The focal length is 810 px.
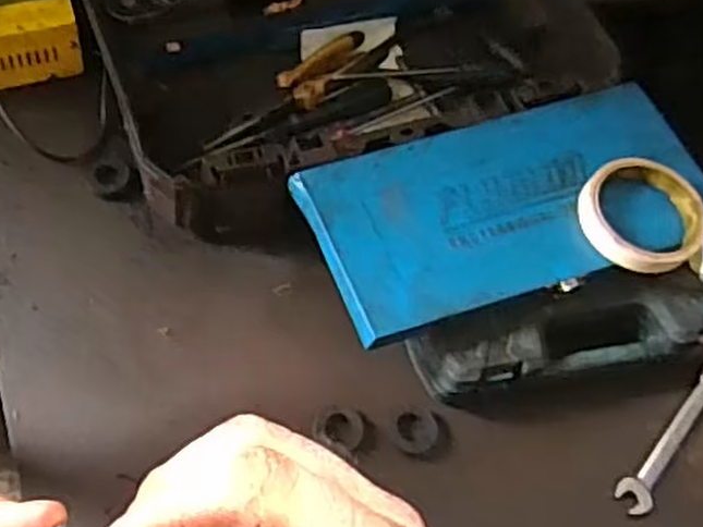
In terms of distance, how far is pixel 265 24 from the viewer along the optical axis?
2.543 ft

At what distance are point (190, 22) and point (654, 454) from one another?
543 millimetres

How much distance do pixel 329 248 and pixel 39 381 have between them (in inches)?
9.88

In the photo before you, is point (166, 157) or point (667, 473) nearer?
point (667, 473)

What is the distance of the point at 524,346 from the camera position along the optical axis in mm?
640

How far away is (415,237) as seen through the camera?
0.641m

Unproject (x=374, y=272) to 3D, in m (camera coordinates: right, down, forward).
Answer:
(0.015, 0.006, 0.617)

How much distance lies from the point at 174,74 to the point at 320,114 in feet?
0.480

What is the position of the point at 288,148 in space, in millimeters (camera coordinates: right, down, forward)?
(-52, -93, 654)

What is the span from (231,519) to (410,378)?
1.592 feet

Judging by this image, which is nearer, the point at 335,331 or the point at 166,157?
the point at 335,331

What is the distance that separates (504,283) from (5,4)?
0.492 meters

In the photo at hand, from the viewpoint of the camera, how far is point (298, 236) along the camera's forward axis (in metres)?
0.670

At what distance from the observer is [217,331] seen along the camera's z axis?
0.659m

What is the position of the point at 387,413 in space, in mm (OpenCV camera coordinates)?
(26, 118, 663)

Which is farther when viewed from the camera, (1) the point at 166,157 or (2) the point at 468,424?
(1) the point at 166,157

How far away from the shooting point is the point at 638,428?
2.270 ft

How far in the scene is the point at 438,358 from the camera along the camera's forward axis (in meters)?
0.627

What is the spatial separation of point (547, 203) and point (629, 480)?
22.1 centimetres

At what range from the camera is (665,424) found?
69.4 cm

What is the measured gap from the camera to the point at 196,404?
0.637 m
